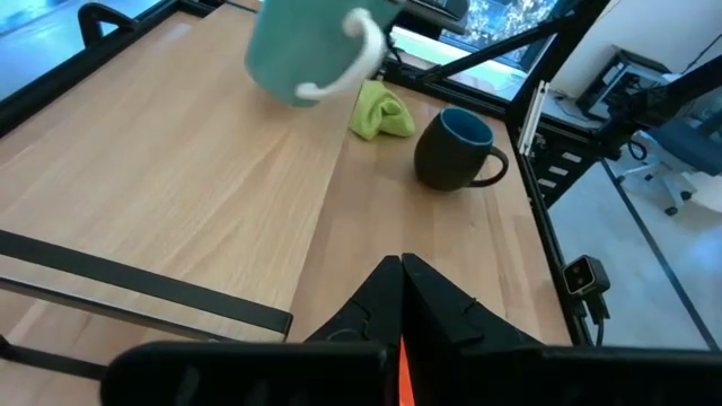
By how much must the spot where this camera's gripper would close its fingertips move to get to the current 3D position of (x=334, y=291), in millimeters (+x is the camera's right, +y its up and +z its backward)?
(-43, -74, -294)

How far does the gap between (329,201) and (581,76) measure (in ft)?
12.01

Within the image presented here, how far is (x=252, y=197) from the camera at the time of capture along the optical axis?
262 millimetres

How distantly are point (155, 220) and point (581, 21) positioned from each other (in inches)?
29.64

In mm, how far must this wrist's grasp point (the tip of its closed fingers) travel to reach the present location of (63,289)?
179

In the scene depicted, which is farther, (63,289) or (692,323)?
(692,323)

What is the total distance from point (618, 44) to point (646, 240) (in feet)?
5.96

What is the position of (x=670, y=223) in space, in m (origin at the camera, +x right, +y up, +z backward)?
(2.165, -0.120, -2.552)

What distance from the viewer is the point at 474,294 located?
1.519 feet

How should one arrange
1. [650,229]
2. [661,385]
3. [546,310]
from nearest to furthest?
[661,385] < [546,310] < [650,229]

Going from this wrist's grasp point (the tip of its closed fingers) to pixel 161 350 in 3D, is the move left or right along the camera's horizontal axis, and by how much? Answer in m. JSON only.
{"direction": "left", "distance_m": 0.029}

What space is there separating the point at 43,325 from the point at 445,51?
96.2 cm

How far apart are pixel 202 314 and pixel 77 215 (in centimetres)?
9.6

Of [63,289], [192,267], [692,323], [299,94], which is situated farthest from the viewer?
[692,323]

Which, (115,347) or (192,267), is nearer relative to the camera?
(192,267)

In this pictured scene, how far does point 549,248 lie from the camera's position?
0.57 metres

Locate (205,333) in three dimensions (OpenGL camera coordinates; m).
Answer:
(-0.085, -0.068, -0.195)

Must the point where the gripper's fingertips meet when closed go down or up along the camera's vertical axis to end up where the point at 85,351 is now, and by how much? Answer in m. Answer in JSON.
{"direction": "down", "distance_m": 0.098}

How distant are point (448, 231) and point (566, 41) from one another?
0.46 metres

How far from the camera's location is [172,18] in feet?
2.20

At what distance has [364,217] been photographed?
0.49 metres

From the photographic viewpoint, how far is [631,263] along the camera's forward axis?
6.883ft

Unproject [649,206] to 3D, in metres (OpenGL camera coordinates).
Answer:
(2.063, 0.000, -2.616)

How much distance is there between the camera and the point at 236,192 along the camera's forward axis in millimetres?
262

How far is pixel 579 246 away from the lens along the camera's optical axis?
6.724 feet

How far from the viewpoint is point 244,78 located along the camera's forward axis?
0.36 m

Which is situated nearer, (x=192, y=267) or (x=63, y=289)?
(x=63, y=289)
